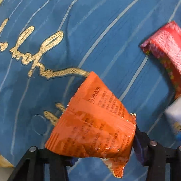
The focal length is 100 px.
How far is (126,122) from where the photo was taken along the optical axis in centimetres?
8.2

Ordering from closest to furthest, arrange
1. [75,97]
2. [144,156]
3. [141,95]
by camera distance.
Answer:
1. [144,156]
2. [75,97]
3. [141,95]

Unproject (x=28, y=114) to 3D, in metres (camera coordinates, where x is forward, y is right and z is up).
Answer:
(0.152, -0.108, -0.039)

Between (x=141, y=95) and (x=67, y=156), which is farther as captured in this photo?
(x=141, y=95)

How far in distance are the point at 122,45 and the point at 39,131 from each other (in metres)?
0.191

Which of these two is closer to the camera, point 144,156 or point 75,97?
point 144,156

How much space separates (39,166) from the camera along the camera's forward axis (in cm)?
5.6

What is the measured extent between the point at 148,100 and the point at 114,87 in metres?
0.056

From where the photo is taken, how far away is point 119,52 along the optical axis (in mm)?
134

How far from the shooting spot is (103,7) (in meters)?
0.126

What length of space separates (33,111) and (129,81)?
158 mm

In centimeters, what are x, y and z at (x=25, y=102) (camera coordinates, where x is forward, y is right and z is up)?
(15.1, -11.2, -1.8)

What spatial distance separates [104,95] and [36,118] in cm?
12.8

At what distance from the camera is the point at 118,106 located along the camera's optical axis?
0.089 m

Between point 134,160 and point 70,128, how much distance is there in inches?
6.45

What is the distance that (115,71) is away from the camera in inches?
5.37

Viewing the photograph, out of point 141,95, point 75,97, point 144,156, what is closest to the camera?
point 144,156

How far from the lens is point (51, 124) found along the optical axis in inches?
5.91

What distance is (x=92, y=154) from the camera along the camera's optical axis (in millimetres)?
64

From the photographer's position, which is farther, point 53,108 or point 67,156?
point 53,108

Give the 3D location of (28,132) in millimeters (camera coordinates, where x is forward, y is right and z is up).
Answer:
(154, -119, -74)

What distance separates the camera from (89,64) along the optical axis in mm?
139

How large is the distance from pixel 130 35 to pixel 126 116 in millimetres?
117
